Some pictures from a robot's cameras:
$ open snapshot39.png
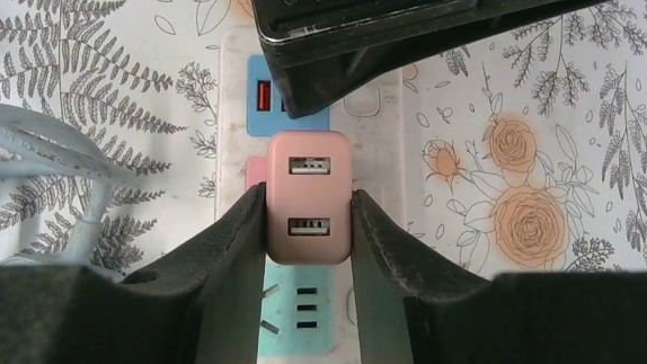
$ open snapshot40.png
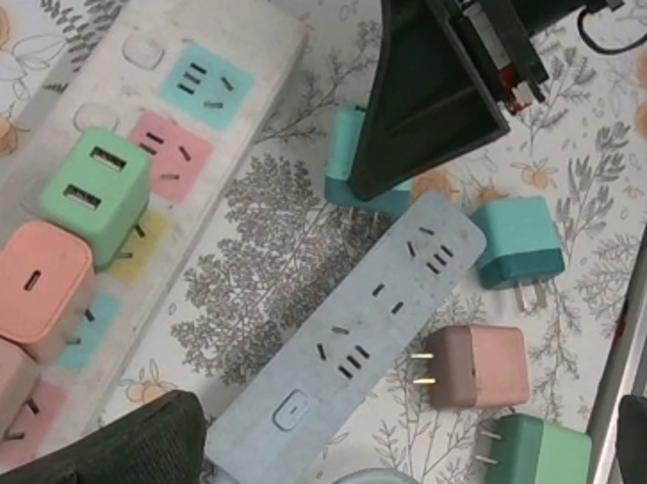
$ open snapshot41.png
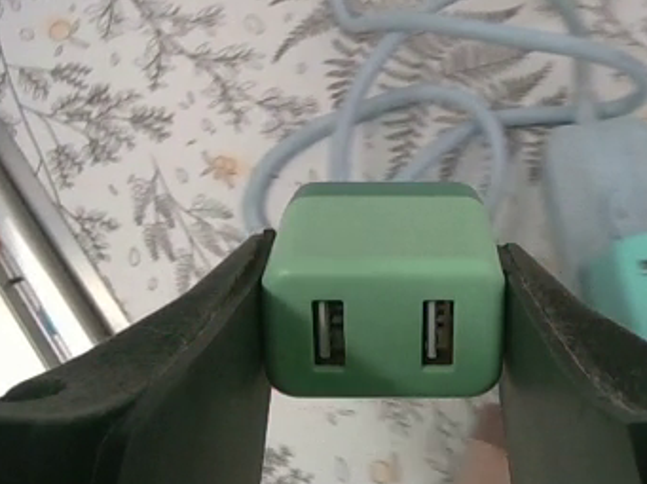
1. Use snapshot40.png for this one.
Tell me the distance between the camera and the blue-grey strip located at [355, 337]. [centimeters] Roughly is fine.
33
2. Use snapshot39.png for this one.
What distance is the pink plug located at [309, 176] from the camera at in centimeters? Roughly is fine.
13
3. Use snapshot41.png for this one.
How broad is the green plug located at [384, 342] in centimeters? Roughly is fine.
4
